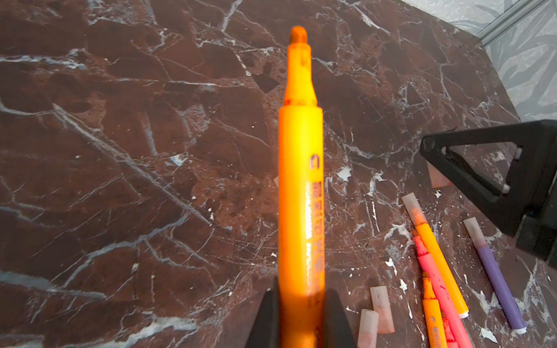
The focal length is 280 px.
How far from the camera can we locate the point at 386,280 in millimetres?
287

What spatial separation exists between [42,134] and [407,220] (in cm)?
34.9

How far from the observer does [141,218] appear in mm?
215

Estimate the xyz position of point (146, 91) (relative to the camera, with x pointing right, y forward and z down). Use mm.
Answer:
(-113, 249, -68)

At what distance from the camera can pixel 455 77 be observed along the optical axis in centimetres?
51.8

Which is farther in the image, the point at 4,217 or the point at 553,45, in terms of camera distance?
the point at 553,45

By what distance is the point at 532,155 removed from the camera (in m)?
0.140

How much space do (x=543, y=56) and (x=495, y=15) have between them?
154mm

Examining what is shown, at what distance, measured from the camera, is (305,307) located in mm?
82

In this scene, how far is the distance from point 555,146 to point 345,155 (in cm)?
20.1

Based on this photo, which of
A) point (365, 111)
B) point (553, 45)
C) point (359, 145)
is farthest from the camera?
point (553, 45)

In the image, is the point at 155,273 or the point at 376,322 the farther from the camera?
the point at 376,322

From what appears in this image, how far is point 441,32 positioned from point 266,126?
1.734 ft

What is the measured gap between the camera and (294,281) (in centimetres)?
8.2

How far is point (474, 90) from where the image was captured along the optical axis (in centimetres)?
53.6

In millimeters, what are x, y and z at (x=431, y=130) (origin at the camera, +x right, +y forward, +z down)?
(243, 416, -64)

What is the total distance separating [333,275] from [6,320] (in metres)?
0.219

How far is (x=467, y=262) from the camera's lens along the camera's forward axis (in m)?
0.347

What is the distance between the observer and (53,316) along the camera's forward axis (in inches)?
7.18

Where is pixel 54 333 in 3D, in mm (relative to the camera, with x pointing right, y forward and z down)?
(-126, 181, 84)

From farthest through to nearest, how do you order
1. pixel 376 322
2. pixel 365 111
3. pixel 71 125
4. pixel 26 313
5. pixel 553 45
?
pixel 553 45, pixel 365 111, pixel 376 322, pixel 71 125, pixel 26 313

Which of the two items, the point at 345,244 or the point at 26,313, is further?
the point at 345,244

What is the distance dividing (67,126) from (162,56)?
9.7 centimetres
